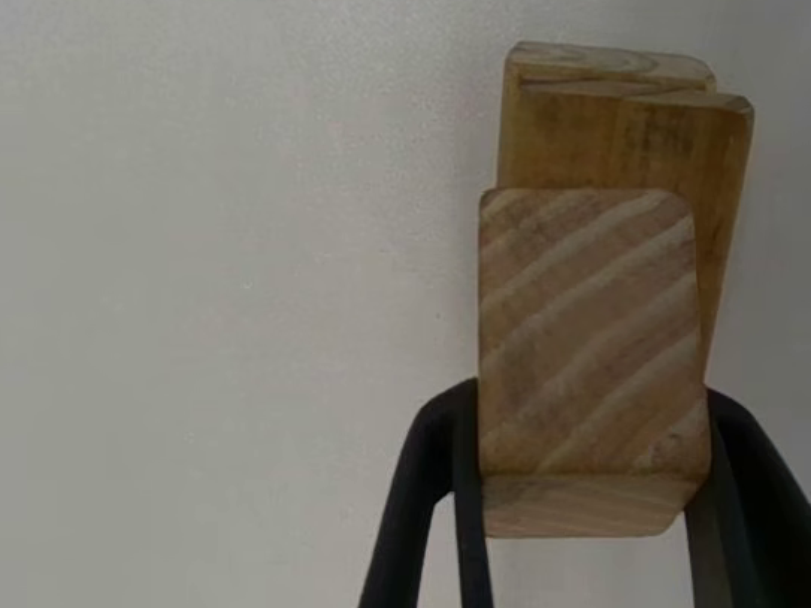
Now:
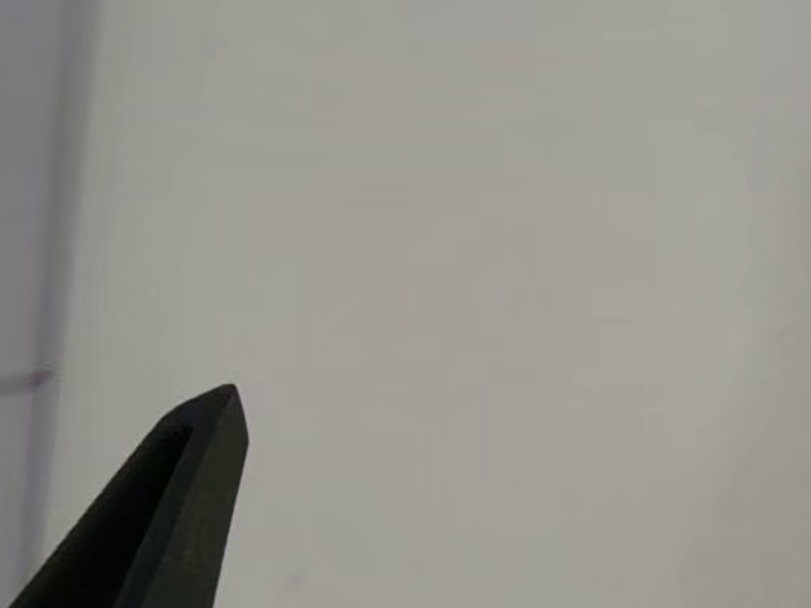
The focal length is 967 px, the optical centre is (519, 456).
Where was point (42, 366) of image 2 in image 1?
out of view
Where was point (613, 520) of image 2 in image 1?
out of view
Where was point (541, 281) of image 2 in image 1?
out of view
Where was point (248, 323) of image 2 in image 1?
out of view
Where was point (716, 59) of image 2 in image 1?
out of view
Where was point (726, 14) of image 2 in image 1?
out of view
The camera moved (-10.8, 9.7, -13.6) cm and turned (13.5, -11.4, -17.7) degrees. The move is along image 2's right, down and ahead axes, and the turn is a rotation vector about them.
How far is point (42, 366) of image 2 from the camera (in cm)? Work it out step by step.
Same point in image 1: out of view, so can't triangulate
Estimated depth ≈ 47.4 cm
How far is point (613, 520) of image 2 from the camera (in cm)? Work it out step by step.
Same point in image 1: out of view, so can't triangulate
Estimated depth ≈ 37.4 cm
